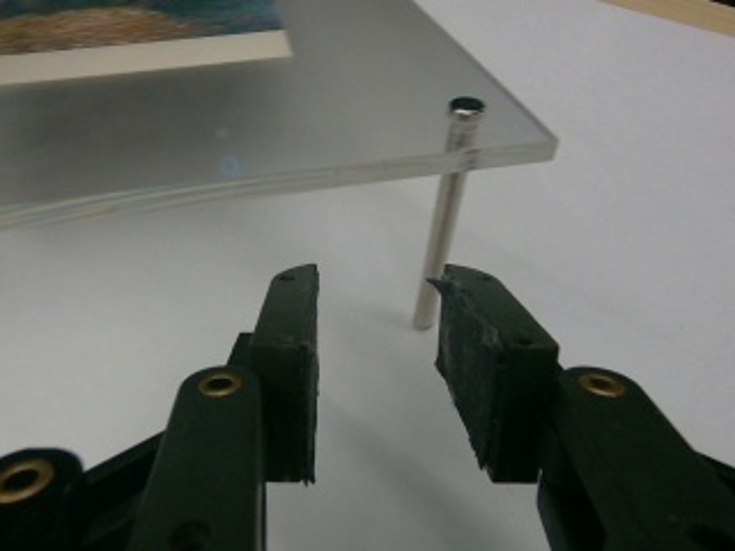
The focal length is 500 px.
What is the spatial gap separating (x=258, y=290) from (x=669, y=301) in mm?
133

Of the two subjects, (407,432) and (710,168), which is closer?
(407,432)

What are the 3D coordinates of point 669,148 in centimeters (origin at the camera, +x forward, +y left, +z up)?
(21.3, -12.4, 5.3)

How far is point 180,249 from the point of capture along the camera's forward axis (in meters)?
0.169

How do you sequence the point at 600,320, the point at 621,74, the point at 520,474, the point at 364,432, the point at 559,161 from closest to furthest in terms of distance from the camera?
the point at 520,474 → the point at 364,432 → the point at 600,320 → the point at 559,161 → the point at 621,74

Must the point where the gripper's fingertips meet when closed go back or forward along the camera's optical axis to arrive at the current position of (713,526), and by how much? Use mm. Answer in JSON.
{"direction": "back", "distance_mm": 64}

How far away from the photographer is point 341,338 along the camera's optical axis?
0.152m

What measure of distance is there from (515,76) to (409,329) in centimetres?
14.9

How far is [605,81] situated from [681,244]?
9.8cm

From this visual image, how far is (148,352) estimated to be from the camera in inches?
5.72

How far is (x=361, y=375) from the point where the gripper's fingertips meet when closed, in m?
0.040

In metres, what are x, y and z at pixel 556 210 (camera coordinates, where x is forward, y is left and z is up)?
(0.189, -0.070, 0.024)

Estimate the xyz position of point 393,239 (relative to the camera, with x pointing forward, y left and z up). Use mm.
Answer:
(176, -9, 12)

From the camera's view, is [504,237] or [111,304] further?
[504,237]

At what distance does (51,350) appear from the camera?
0.144 meters

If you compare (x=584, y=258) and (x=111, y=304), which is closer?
(x=111, y=304)

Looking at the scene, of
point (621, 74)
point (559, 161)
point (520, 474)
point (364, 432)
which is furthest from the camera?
point (621, 74)

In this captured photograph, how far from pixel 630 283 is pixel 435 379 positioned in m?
0.077

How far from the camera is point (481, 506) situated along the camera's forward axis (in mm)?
126

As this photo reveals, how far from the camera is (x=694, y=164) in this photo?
207mm

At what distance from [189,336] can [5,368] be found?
53mm

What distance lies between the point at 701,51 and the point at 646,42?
2.5cm

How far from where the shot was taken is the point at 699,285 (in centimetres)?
17.1

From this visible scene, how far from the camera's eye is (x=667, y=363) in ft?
0.503

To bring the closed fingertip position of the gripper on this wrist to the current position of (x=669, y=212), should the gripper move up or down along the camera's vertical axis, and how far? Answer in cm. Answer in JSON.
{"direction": "up", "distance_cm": 3.0}

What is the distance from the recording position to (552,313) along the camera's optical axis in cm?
16.2

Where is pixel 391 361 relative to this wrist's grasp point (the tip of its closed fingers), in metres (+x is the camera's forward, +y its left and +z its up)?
(0.036, -0.005, -0.019)
